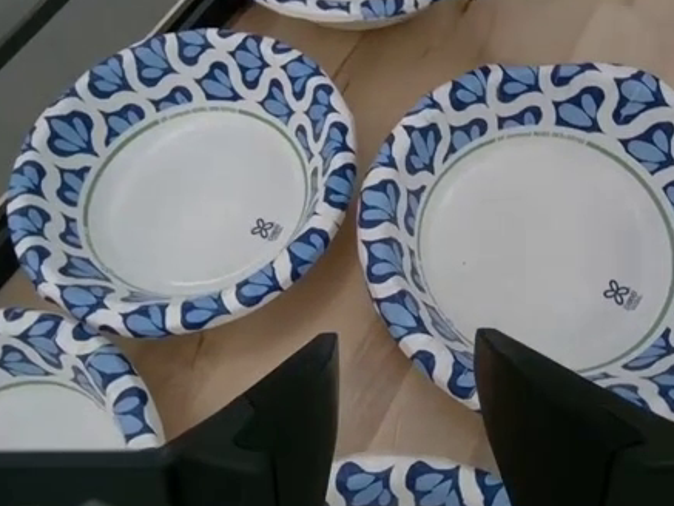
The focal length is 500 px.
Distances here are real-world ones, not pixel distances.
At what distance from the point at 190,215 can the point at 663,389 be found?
254 mm

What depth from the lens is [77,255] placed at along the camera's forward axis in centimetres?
26.6

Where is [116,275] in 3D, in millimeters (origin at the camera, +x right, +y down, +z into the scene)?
(-121, 12, 278)

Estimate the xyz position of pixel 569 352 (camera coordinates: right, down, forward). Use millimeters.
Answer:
(115, 49, 240)

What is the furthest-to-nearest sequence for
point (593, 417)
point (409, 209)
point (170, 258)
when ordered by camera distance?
point (170, 258) > point (409, 209) > point (593, 417)

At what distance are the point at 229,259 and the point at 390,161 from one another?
0.345ft

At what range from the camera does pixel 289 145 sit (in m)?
0.309

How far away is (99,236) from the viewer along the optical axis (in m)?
0.289

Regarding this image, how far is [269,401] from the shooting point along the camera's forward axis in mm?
71

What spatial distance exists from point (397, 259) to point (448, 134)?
3.10 inches

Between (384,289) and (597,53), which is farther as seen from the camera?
(597,53)

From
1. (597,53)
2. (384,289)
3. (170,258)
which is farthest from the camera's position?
(597,53)

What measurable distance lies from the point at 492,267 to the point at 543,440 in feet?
0.649

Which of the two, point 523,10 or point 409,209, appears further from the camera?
point 523,10

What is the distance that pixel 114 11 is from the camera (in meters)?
1.619

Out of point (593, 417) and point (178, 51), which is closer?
point (593, 417)

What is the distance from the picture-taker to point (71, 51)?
1.568 meters

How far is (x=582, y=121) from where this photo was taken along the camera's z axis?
26.5cm

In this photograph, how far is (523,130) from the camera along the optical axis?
270 millimetres

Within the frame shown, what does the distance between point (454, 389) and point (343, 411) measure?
6.4cm

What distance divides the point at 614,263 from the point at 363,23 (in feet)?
0.649

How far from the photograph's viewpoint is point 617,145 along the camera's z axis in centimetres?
26.2

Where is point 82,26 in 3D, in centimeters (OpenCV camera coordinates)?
(-79.7, -70.8, 160.8)
